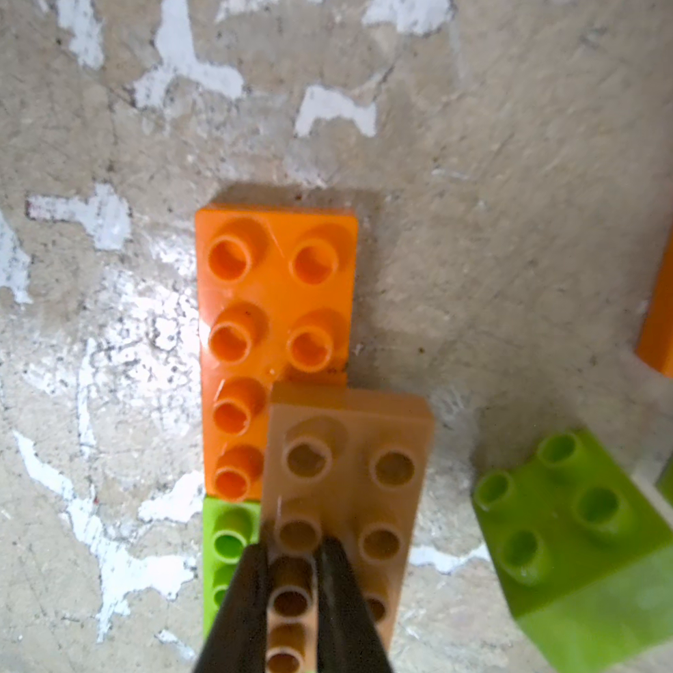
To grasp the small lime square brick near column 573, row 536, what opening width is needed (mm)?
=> Something like 31mm.
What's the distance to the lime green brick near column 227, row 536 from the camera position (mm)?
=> About 113mm from the camera.
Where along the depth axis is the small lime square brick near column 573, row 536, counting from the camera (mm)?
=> It's roughly 87mm from the lens.
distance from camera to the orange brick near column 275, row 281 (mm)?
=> Looks like 92mm.
